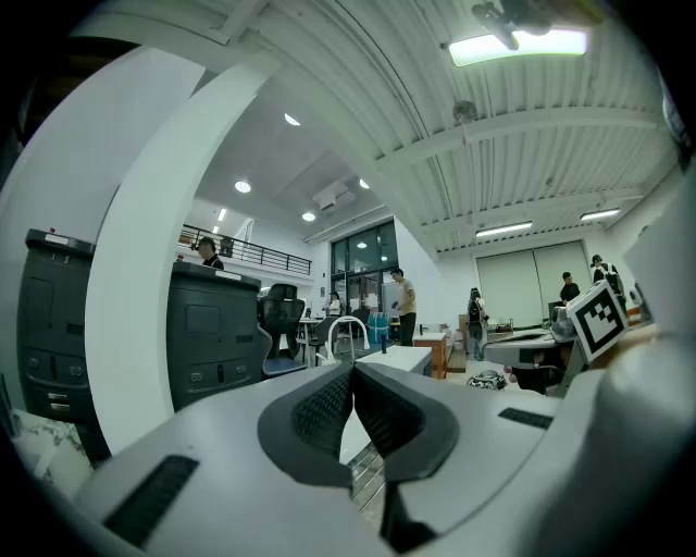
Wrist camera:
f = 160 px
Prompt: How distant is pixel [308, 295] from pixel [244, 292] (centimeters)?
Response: ~652.6 cm

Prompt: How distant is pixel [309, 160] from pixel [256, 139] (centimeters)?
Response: ~160.2 cm

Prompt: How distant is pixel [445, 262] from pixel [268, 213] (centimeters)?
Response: ~661.2 cm

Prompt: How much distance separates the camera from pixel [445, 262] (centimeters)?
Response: ~441.5 cm

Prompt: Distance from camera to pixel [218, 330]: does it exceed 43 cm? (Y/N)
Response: Y

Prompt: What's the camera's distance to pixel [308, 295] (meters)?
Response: ~7.169 m

